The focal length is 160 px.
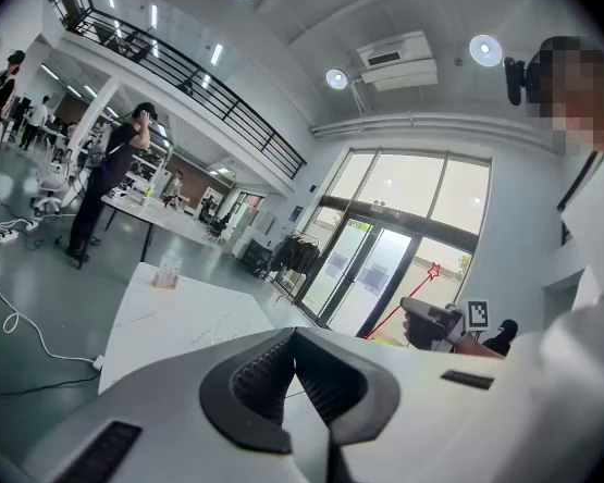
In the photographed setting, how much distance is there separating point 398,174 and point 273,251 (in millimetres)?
3499

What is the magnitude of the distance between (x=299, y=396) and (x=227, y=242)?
5.57 metres

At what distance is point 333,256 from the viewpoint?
11.771 ft

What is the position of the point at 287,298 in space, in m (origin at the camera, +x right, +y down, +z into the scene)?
(-0.322, 1.342, 3.708)

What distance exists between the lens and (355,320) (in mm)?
2776

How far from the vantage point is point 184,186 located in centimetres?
574.2

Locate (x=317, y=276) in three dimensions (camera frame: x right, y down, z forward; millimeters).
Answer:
(346, 791, 3623)

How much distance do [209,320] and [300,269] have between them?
283.4 cm

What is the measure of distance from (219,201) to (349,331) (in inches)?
267.09

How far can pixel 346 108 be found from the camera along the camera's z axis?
166.14 inches

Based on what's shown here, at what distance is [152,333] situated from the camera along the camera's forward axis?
34.8 cm

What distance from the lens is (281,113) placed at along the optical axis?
4241 mm

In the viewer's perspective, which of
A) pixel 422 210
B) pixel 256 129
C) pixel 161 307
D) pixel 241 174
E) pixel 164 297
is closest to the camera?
pixel 161 307

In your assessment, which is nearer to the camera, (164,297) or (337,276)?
(164,297)

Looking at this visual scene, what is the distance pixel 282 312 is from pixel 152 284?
261.9 centimetres

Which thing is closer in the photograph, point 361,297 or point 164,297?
point 164,297

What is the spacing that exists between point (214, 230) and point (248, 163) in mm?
3288

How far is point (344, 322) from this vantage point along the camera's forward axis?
287.1 centimetres

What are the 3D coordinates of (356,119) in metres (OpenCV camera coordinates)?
(1.503, -3.301, 3.800)

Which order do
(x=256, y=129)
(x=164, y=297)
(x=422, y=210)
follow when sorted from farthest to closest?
(x=256, y=129) → (x=422, y=210) → (x=164, y=297)

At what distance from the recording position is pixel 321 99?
444.6cm

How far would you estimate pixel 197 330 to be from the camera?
493mm

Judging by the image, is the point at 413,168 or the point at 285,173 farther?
the point at 285,173
